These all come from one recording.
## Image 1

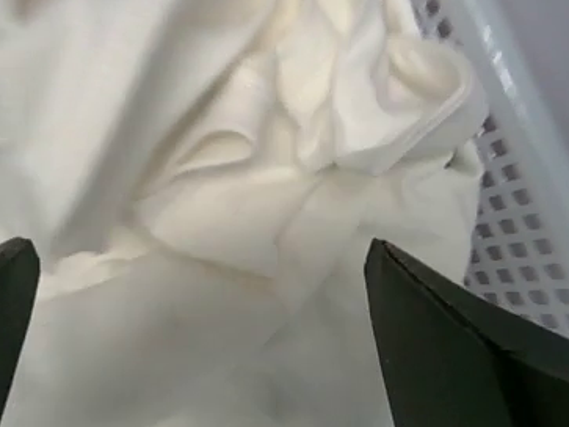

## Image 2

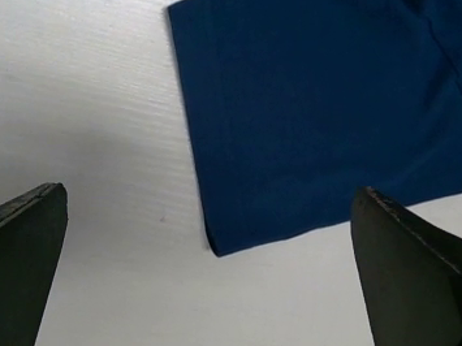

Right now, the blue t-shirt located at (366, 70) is 197 millimeters from the gripper tips.
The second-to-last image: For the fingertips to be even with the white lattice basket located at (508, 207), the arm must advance 66 millimeters.
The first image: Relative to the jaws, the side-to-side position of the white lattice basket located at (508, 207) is 118 millimeters right.
